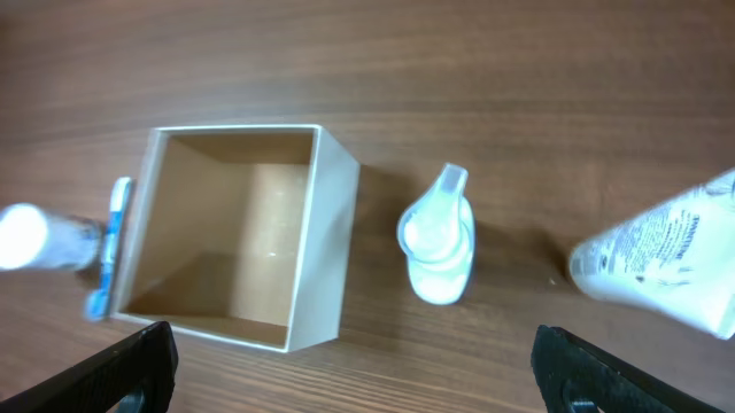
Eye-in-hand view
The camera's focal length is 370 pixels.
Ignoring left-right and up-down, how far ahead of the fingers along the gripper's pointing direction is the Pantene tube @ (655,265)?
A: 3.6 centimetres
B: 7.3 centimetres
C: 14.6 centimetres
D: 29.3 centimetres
B
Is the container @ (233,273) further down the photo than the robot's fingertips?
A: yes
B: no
B
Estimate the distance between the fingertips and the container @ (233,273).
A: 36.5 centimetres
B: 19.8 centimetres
A
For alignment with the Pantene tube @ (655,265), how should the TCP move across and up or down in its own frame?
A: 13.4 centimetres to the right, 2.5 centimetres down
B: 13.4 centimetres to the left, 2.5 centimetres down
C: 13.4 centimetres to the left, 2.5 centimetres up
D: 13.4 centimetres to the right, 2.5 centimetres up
A
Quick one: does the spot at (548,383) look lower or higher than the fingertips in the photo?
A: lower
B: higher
A
